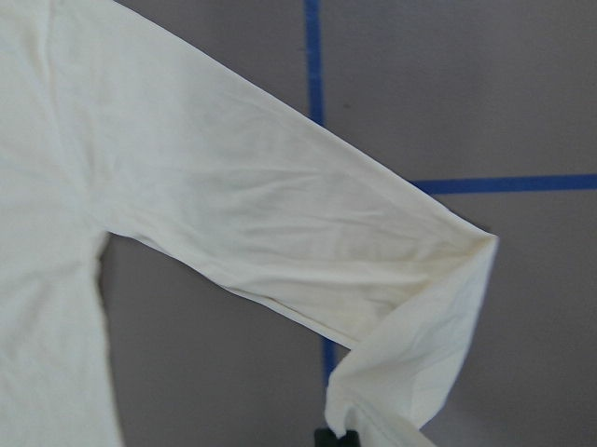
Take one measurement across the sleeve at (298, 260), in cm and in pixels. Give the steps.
Real size ≈ 35.4 cm
Edges: (61, 110), (461, 364)
Apparent size = √((461 − 61)² + (364 − 110)²) = 474 px
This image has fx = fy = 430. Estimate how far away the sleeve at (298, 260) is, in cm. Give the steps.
Distance from the camera = focal length × real size ÷ apparent size = 430 × 35.4 ÷ 474 = 32.1 cm
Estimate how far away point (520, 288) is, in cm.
31.0
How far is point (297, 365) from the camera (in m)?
0.347
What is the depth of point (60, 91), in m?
0.331
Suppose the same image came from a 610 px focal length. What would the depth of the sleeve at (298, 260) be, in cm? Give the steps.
Distance from the camera = focal length × real size ÷ apparent size = 610 × 35.4 ÷ 474 = 45.6 cm
